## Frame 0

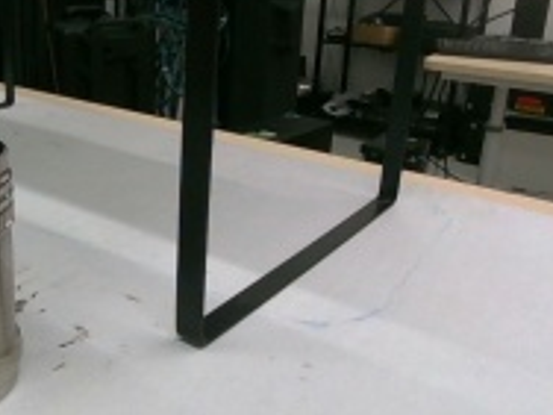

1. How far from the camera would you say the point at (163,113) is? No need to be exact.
About 8 feet from the camera.
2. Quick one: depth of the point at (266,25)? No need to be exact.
Maybe 8 feet.
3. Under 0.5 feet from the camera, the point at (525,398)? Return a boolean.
False
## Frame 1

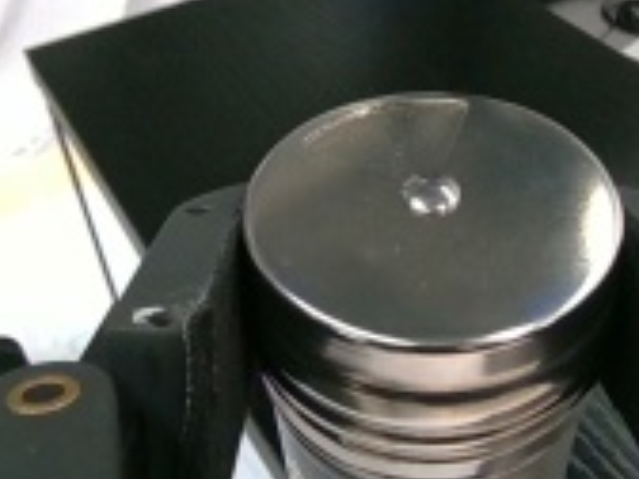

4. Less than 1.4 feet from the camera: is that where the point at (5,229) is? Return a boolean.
False
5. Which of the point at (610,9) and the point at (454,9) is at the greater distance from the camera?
I'd go with the point at (610,9).
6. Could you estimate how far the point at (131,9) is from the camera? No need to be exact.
Depth: 6 feet.
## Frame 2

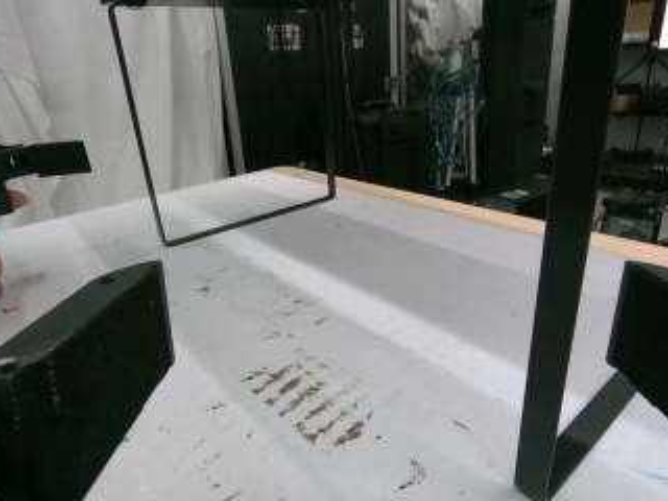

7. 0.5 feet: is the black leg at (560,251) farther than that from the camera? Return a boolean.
False
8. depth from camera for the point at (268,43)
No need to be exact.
Roughly 7 feet.
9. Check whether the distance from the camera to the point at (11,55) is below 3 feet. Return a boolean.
False
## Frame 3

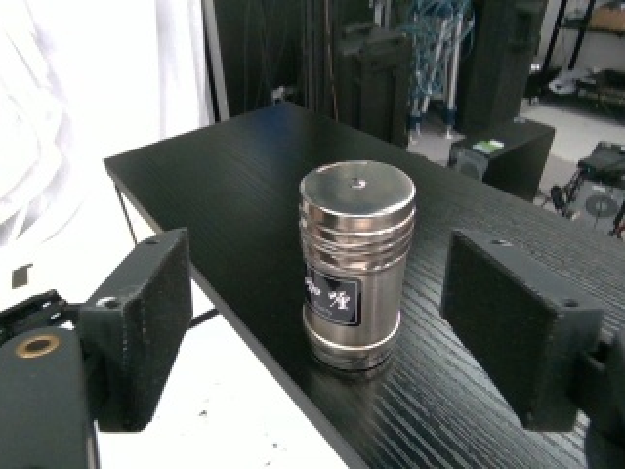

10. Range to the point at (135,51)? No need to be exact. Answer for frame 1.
The camera is 1 foot from the point at (135,51).
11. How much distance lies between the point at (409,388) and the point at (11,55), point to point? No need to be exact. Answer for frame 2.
Around 6 feet, point to point.
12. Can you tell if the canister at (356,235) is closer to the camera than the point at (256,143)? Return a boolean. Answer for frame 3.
True
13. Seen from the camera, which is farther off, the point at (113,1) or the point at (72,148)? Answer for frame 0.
It would be the point at (113,1).
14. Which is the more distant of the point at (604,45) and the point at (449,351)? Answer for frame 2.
The point at (449,351) sits farther back.
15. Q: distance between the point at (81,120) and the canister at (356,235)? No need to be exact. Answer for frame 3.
It comes to 6 feet.
